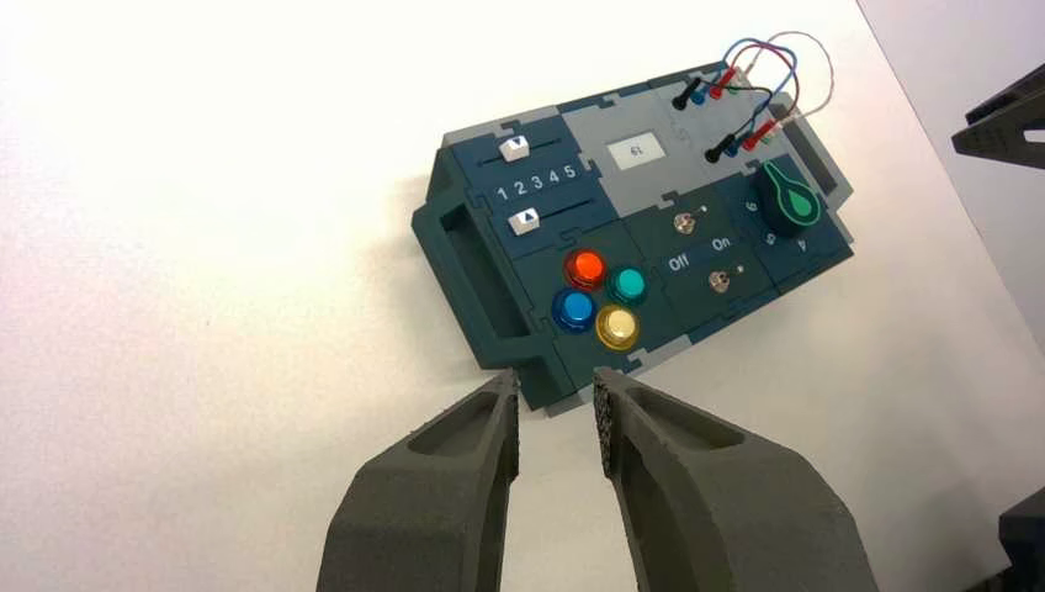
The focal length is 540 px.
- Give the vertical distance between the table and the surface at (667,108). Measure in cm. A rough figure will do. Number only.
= 8
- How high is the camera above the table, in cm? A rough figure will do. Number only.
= 42
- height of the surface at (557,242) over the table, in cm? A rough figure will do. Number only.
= 8
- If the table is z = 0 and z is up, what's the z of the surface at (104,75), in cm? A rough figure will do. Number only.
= 0
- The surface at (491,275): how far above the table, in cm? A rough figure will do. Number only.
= 7
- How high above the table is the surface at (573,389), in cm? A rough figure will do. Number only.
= 8
